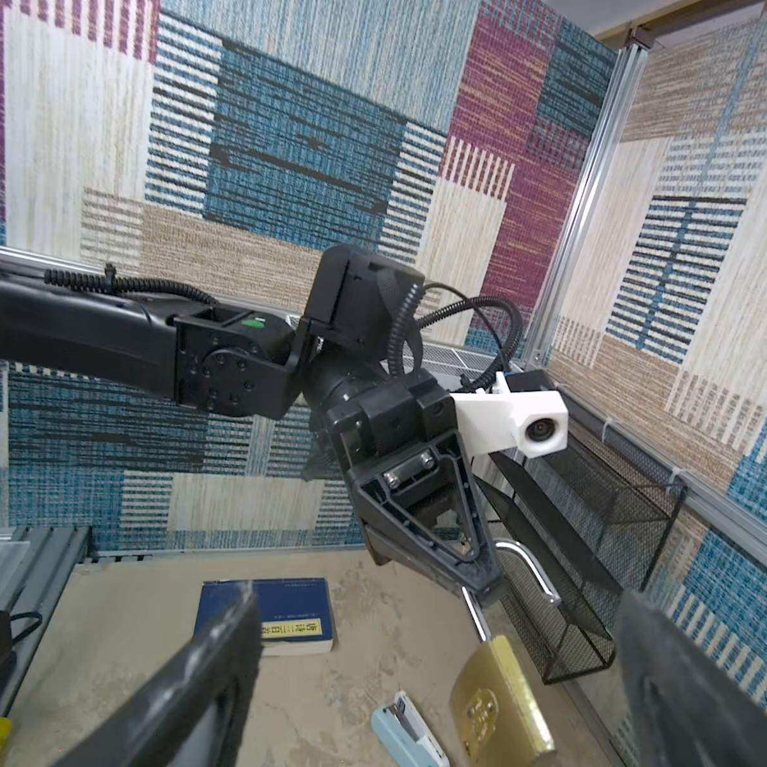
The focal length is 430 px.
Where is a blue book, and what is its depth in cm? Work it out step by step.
Position in the image: (295, 605)
Endpoints: (263, 579), (264, 655)
Size in pixels = √((264 - 263)² + (655 - 579)²) = 76 px
True size ≈ 11.8 cm
Depth = focal length · true size / size in pixels = 430 · 11.8 / 76 = 66.8 cm
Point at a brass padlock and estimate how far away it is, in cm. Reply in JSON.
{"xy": [495, 712], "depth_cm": 16.0}
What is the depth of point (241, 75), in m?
0.572
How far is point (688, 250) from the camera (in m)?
0.623
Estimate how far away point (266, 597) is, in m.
0.667
